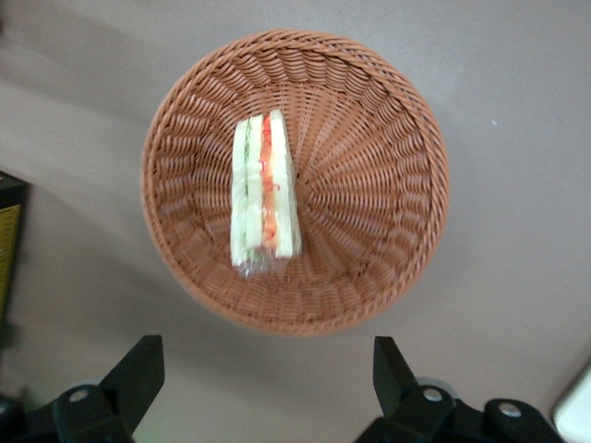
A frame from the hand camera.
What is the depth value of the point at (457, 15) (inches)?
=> 13.1in
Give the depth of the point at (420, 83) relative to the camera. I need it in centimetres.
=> 35.1cm
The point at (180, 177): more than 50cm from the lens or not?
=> nope
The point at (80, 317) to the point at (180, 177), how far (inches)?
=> 9.8in
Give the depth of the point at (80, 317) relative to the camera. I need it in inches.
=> 18.3in
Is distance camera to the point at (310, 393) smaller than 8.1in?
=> nope
